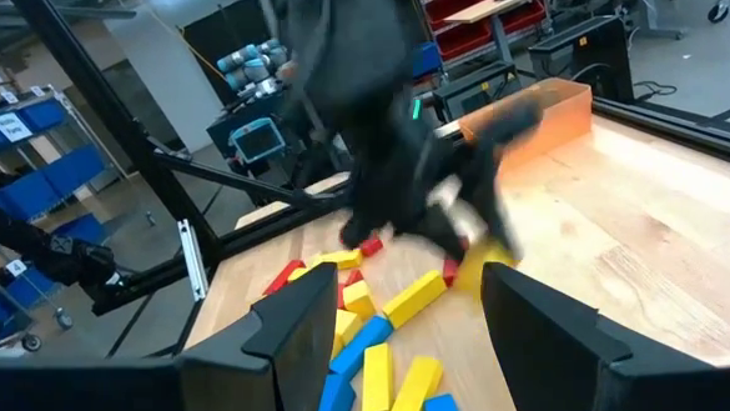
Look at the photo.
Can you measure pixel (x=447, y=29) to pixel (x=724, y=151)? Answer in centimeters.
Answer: It's about 348.3cm.
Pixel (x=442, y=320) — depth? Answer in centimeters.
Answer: Roughly 41.8cm.
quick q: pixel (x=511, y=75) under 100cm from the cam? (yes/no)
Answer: no
